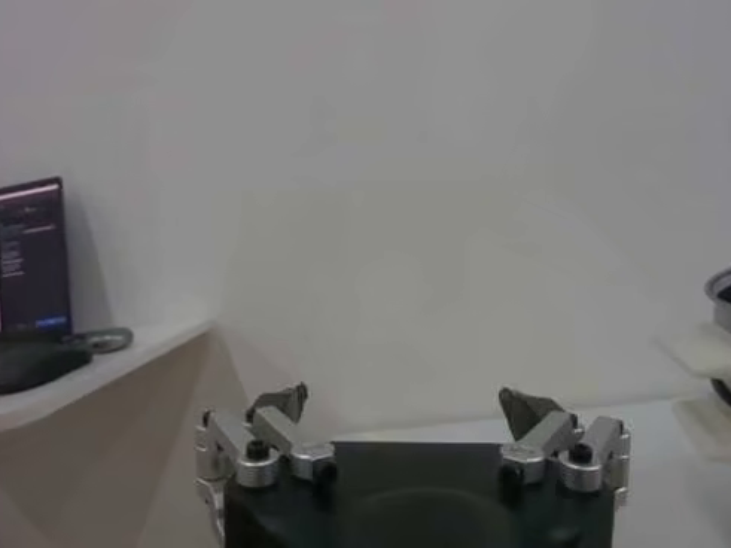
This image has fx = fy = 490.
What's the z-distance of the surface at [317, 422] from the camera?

0.777m

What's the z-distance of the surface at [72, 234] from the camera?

0.827m

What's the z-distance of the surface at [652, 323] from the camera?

0.652m

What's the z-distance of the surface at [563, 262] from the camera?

0.666m

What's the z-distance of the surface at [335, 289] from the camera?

0.741m

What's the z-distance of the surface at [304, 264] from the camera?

0.747m

